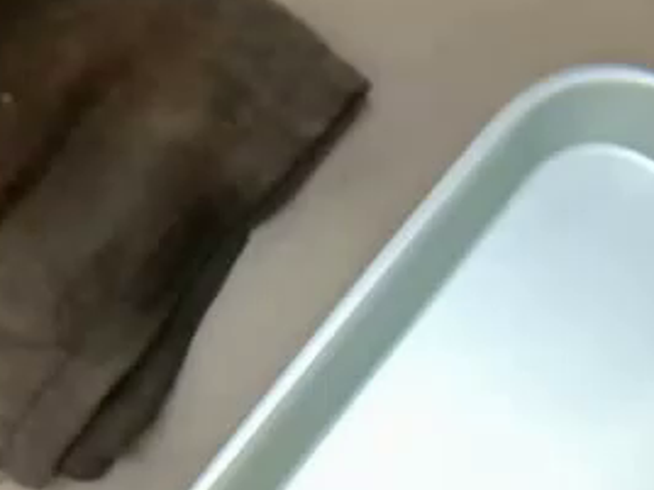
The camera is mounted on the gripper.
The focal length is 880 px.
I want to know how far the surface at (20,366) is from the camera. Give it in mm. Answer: 238
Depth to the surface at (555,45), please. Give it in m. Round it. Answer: 0.29
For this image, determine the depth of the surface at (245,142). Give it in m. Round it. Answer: 0.26
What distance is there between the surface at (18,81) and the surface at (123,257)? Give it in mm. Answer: 72
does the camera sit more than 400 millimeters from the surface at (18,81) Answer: no
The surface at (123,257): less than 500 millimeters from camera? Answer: yes
